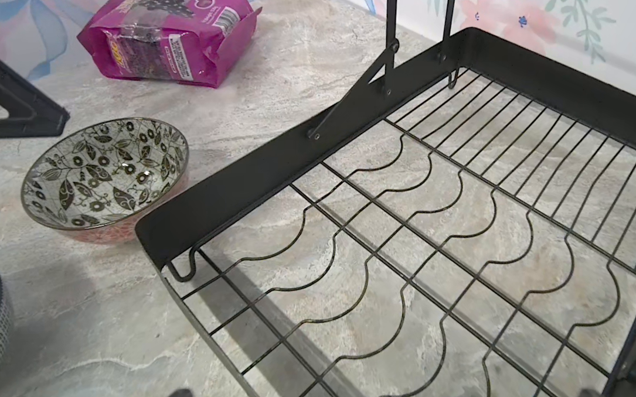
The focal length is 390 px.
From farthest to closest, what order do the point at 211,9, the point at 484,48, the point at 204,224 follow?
the point at 211,9
the point at 484,48
the point at 204,224

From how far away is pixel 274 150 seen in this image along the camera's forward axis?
34.2 centimetres

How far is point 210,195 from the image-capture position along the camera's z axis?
326mm

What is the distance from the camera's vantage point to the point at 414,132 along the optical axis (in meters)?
0.428

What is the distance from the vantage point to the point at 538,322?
10.82 inches

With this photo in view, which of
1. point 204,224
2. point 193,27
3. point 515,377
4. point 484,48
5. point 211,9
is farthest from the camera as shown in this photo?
point 211,9

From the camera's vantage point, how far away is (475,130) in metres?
0.419

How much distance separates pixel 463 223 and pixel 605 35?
0.967 feet

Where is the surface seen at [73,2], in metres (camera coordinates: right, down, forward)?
(-0.318, -0.246, 0.590)

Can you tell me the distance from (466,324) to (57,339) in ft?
0.969

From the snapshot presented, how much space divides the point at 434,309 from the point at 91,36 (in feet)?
1.578

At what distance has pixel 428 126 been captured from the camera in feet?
1.421

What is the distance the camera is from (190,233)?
0.329m

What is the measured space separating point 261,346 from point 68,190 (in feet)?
0.704

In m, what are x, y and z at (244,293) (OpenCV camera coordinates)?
(-0.054, 0.068, 0.326)

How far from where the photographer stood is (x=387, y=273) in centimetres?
31.9

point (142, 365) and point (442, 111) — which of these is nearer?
point (142, 365)

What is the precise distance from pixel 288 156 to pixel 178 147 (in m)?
0.097

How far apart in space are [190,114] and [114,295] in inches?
8.47

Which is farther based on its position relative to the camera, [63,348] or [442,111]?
[442,111]

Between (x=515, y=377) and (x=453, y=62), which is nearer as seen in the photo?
(x=515, y=377)

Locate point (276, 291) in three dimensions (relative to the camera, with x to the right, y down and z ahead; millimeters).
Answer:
(-29, 68, 323)

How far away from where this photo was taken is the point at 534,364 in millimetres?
261
